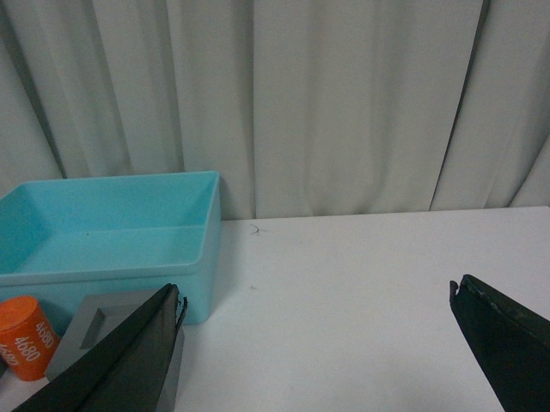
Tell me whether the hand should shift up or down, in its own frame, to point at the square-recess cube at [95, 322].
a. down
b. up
a
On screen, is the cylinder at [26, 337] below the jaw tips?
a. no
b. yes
b
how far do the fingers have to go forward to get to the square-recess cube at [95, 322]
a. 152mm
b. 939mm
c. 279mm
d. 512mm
a
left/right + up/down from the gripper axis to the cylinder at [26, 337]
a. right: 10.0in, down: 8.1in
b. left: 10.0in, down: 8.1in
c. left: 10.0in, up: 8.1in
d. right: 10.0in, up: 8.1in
b
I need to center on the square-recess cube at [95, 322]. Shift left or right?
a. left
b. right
a
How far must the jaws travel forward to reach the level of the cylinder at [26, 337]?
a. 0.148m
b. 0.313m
a
